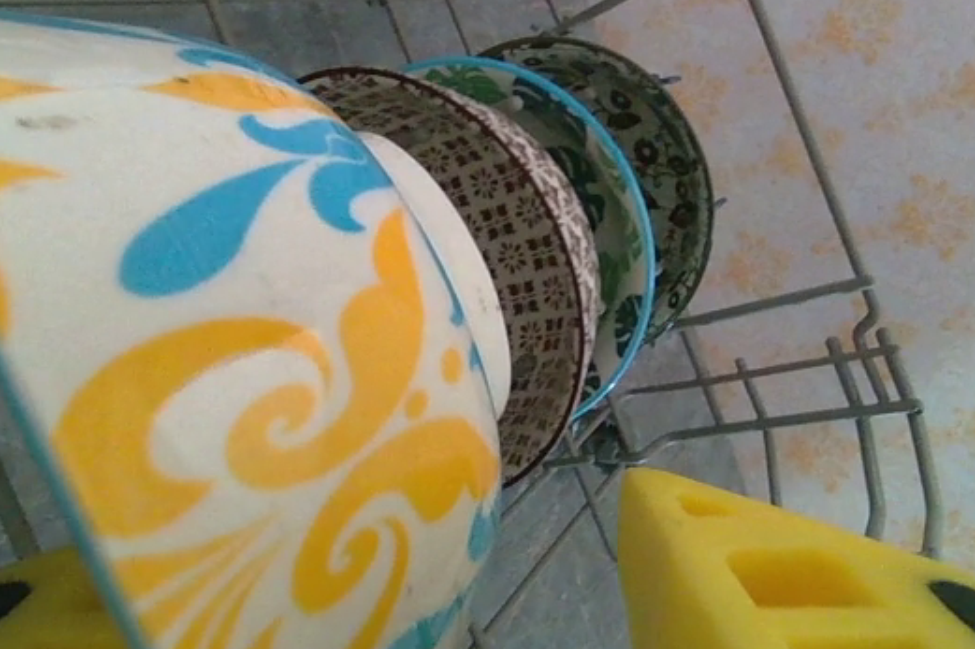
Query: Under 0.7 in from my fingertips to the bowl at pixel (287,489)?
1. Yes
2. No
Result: 2
